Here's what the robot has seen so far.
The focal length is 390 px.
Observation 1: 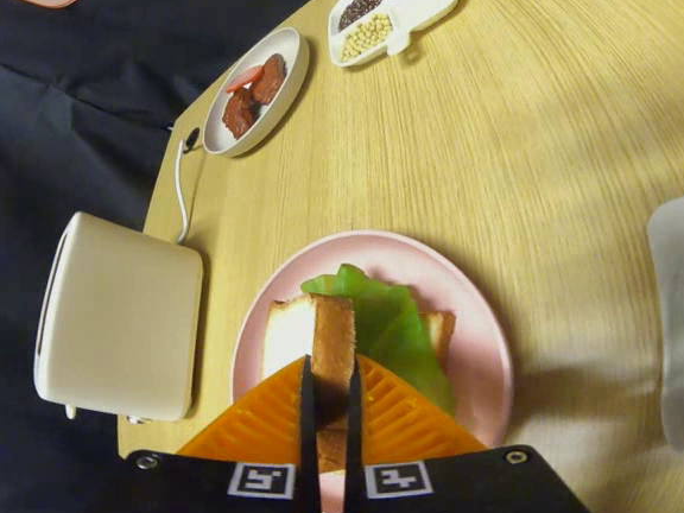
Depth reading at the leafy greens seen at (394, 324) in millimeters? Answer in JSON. {"value_mm": 194}
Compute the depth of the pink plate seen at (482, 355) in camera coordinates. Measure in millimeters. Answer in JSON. {"value_mm": 171}
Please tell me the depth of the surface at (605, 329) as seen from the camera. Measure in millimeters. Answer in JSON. {"value_mm": 144}
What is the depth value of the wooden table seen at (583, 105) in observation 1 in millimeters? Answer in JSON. {"value_mm": 172}
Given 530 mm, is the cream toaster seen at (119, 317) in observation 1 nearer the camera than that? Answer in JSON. {"value": true}
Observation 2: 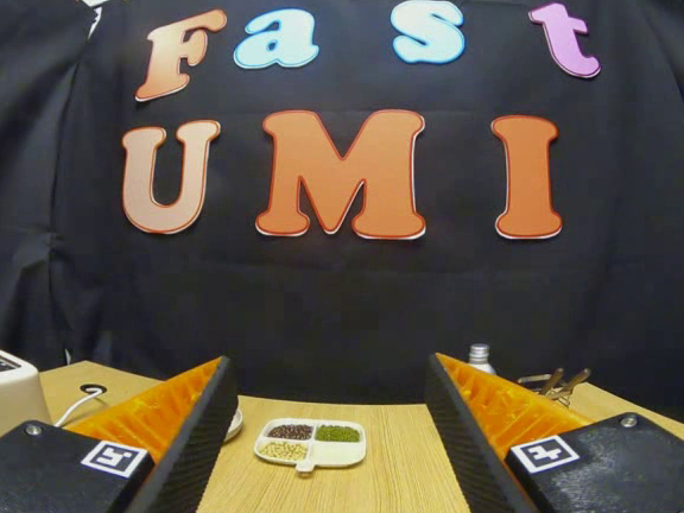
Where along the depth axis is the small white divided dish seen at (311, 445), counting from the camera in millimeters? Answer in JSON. {"value_mm": 490}
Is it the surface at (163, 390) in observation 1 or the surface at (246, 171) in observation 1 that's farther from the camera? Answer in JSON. {"value": "surface at (246, 171) in observation 1"}
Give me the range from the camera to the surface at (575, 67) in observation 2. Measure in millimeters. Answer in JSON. {"value_mm": 736}
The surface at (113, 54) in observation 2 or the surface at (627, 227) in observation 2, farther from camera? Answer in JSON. {"value": "surface at (113, 54) in observation 2"}
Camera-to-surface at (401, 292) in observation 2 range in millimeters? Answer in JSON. {"value_mm": 783}
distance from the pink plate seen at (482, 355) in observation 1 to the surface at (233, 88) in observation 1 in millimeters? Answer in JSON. {"value_mm": 456}
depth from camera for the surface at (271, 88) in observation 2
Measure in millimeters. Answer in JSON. {"value_mm": 832}
